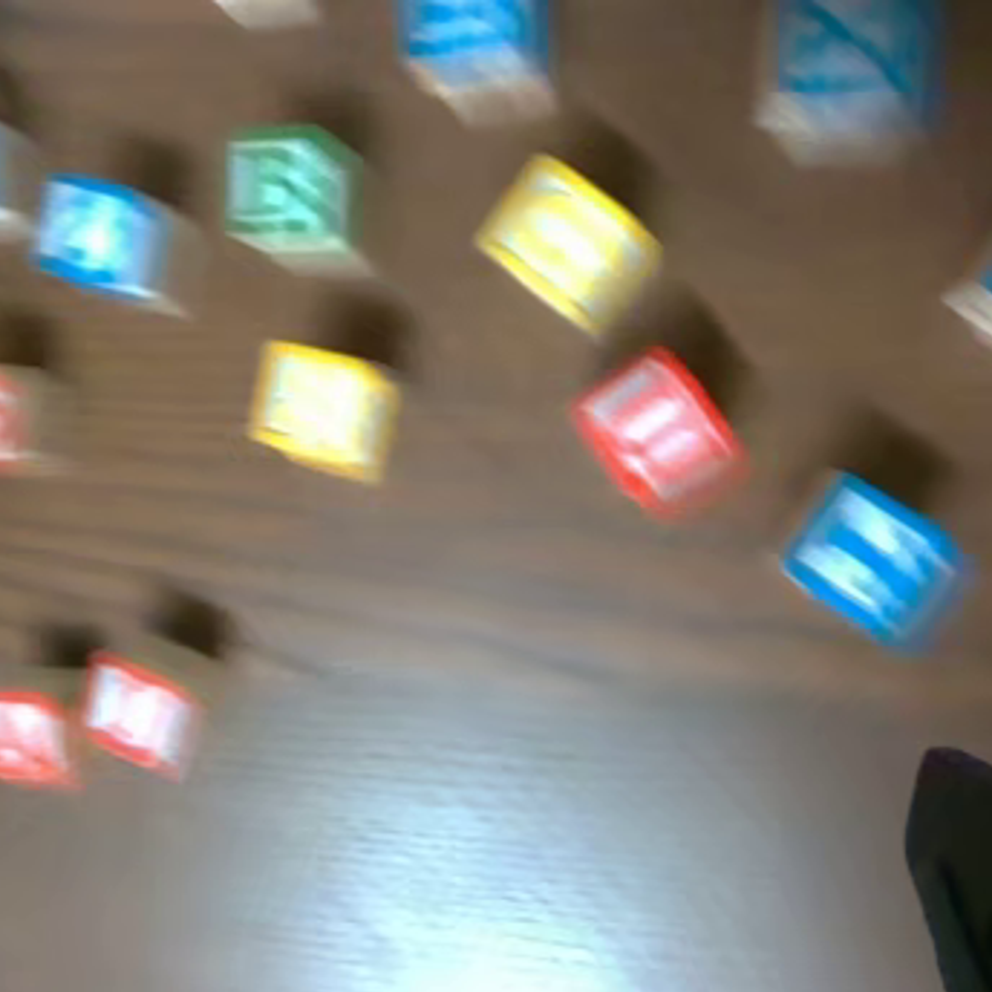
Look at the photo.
Operator: If this shot were printed on clear film and looked at from the front, would the animal-picture cube @ (650,422) appear on the right or left of the yellow cube @ (324,416)?
Robot: Right.
Operator: In a pixel editor, which arrow, right or left, would you hold to drag a marker placed on the yellow cube @ (324,416) over to the blue-faced cube @ (875,560)?
Robot: Right.
Operator: Trimming a strip off just one side edge, which side, left or right, would you crop to cut out the animal-picture cube @ (650,422) but keep the blue-faced cube @ (875,560)?
Robot: Left.
